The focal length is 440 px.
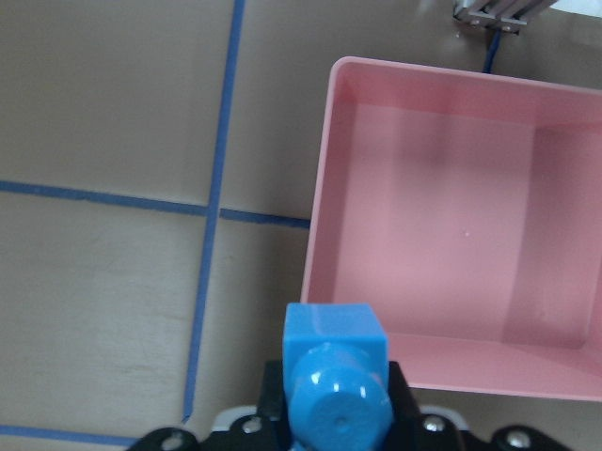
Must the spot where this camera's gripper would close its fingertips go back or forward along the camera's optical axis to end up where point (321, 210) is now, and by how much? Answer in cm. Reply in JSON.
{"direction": "forward", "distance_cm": 26.8}

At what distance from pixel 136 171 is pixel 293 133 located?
0.507 feet

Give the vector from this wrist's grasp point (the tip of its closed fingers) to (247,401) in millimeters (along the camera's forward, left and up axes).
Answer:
(282, 69, -120)

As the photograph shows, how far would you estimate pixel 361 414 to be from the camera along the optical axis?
0.119 meters

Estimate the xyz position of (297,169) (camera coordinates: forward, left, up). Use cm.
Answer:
(42.7, 0.6, 5.7)

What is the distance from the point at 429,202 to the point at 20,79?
408 mm

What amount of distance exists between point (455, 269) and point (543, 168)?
0.438 feet

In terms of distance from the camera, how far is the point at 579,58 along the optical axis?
1.418ft

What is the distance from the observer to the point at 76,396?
43.2 cm

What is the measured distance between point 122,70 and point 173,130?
0.236 ft

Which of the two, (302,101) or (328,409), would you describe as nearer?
(328,409)

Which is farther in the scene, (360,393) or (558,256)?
(558,256)

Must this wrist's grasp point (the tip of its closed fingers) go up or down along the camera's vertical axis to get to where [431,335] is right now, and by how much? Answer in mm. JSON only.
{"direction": "down", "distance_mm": 53}

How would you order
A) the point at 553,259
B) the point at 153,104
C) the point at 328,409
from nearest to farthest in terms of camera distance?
the point at 328,409 < the point at 153,104 < the point at 553,259

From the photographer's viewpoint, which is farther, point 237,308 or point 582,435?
point 582,435

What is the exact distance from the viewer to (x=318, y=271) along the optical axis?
432 mm

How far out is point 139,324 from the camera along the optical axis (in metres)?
0.431

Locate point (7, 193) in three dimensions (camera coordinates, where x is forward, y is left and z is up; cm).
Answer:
(41.4, 28.1, 3.3)

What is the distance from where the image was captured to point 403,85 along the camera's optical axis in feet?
1.180

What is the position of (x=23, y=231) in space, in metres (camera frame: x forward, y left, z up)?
(0.418, 0.268, -0.004)

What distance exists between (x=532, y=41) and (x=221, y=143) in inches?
12.67

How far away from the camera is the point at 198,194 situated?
42.4cm

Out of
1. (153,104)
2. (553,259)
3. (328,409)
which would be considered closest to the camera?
(328,409)

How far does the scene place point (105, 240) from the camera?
1.386 feet

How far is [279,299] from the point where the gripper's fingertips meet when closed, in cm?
27.8

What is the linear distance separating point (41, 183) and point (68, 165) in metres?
0.030

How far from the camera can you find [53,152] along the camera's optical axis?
414 mm
